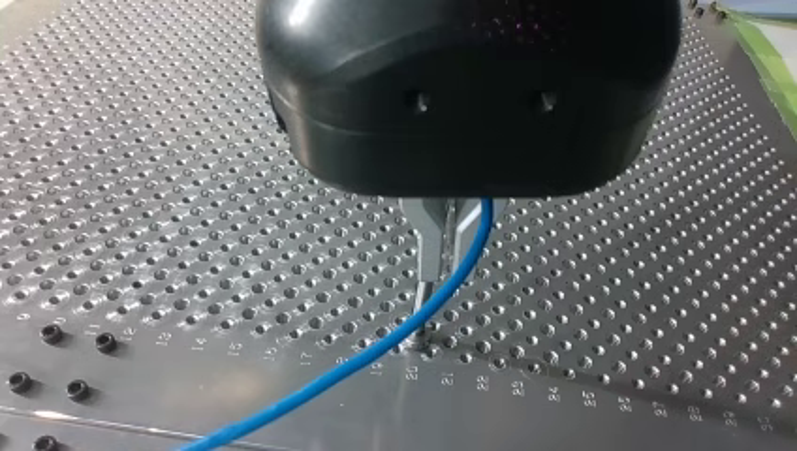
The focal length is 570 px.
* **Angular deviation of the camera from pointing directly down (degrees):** 47 degrees
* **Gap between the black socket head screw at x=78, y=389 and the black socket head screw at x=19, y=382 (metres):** 0.018 m
